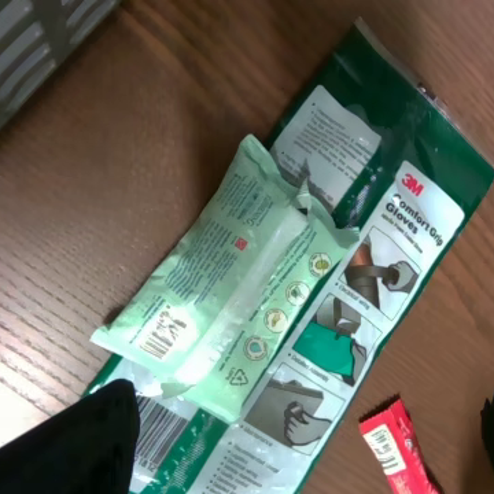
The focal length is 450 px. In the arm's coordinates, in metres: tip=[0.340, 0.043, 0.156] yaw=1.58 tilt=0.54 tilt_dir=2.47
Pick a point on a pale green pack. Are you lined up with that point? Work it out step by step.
Pale green pack: at (201, 327)
Where the gripper would land: (210, 304)
Gap right in the image ≈ -0.005 m
Gap up in the image ≈ -0.011 m
Image right, in the arm's axes = (cos(yaw), sin(yaw)) = (cos(1.58), sin(1.58)) = (-0.009, 1.000)
Image up, in the arm's axes = (-sin(yaw), cos(yaw)) = (-1.000, -0.009)
Move = gap right × image right + gap up × image up = -0.005 × (-0.009, 1.000) + (-0.011) × (-1.000, -0.009) = (0.011, -0.005) m
Target = tip + move = (0.340, 0.043) + (0.011, -0.005) = (0.351, 0.038) m
Length of the move = √(0.011² + (-0.005)²) = 0.012 m
Lined up (within 0.02 m)? 0.012 < 0.02, so yes
